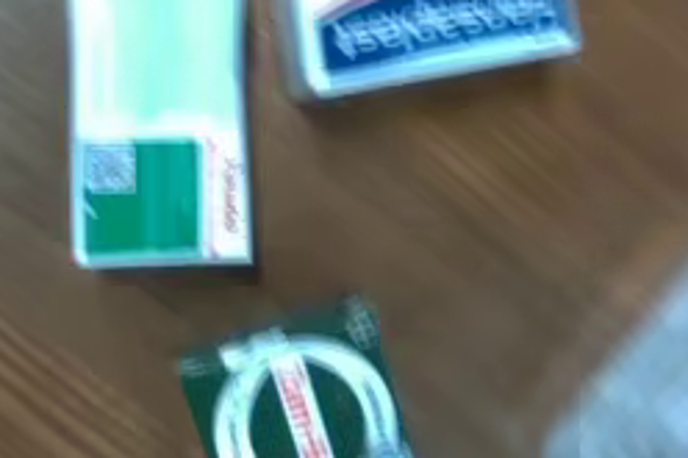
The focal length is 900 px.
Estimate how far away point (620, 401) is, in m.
0.310
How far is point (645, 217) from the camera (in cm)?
30.6
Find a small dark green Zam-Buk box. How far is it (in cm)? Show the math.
Location: (289, 387)
Opposite edges: (208, 453), (390, 393)
Apparent size = √((390 - 208)² + (453 - 393)²) = 192 px
True size ≈ 5.8 cm
Distance from the camera = focal length · true size / apparent size = 900 · 5.8 / 192 = 27.2 cm
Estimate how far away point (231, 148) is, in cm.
26.1
